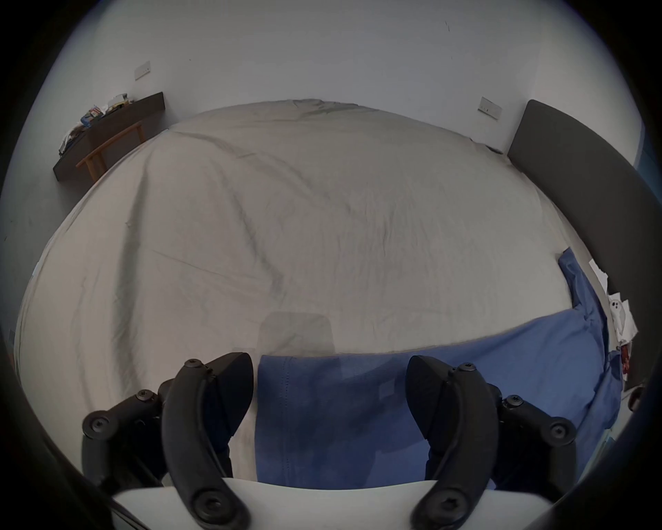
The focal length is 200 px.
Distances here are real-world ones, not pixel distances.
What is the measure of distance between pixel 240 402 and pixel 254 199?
20.0 centimetres

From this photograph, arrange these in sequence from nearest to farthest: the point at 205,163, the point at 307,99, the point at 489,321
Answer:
the point at 489,321, the point at 205,163, the point at 307,99

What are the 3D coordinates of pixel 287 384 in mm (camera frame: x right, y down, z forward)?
(-27, 71, 103)

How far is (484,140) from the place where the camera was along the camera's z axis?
80.9cm

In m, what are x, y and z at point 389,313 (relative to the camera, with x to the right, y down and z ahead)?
(0.043, 0.035, 0.139)

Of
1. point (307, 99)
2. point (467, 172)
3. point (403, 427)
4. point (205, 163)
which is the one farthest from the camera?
point (307, 99)

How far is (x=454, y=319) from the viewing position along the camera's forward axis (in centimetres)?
13.9

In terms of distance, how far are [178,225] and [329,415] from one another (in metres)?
0.232

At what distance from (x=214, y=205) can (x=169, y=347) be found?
16.4cm

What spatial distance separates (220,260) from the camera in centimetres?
15.2

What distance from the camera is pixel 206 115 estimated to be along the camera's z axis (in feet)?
2.163

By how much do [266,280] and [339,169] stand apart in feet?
0.687

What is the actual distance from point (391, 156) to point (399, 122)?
0.492 m

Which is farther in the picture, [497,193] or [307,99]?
[307,99]

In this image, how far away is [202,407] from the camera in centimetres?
4.5

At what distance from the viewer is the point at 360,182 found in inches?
9.90

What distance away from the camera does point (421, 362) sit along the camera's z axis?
0.301 ft

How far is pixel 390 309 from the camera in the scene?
0.462 feet

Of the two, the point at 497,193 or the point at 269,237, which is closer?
the point at 269,237

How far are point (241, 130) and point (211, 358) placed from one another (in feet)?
1.731

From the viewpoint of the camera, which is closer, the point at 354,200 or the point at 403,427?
the point at 403,427

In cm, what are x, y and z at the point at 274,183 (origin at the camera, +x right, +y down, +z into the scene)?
(-7.3, -10.7, 23.2)

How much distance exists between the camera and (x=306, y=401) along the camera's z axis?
0.320 ft
